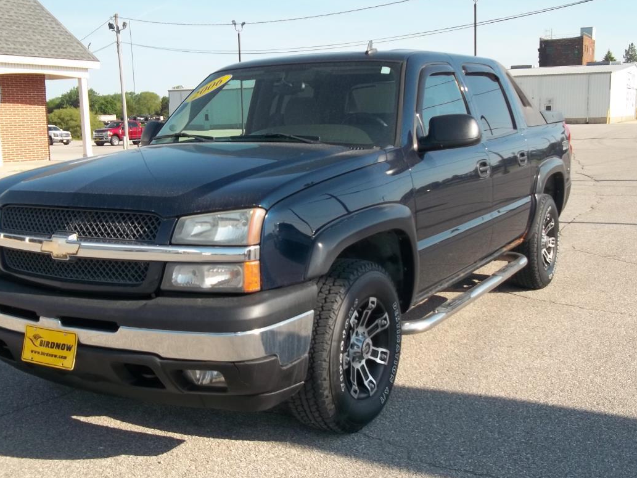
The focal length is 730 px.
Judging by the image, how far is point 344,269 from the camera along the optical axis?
3.35 metres

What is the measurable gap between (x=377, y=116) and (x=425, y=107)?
381mm

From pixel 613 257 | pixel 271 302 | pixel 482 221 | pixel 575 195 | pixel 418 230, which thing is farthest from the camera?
pixel 575 195

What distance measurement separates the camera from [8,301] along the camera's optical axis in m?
3.16

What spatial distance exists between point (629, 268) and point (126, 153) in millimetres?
5045

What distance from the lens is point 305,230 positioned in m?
3.07

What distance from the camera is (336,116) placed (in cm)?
420

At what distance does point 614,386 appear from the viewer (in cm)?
413

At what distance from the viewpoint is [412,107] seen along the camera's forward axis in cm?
416

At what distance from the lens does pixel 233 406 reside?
2995 mm

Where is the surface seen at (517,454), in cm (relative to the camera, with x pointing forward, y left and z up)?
(332, -90, -97)

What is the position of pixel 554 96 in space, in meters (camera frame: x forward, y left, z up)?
(60.91, -19.58, 11.85)

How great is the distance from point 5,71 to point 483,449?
65.9 ft

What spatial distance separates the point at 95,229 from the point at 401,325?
1.67 metres

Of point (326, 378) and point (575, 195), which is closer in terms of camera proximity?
point (326, 378)

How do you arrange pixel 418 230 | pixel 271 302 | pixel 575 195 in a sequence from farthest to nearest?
pixel 575 195, pixel 418 230, pixel 271 302

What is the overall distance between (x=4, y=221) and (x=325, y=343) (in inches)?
63.4

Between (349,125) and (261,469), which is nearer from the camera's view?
(261,469)

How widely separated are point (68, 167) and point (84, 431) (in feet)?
4.40

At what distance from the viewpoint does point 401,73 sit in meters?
4.27

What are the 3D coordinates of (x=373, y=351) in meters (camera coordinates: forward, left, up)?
(3.66, -0.28, -0.57)

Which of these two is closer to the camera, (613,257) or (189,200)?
(189,200)

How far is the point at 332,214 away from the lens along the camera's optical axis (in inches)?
127
